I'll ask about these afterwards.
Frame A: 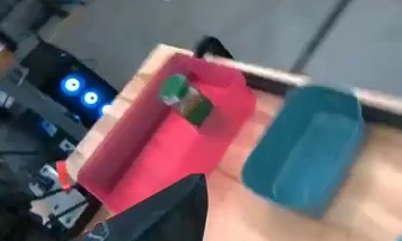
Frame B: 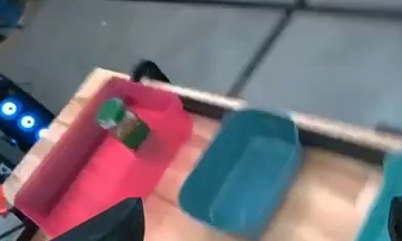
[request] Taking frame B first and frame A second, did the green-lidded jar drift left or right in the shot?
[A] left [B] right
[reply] B
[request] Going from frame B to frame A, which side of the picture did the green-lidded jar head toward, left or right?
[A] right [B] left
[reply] A
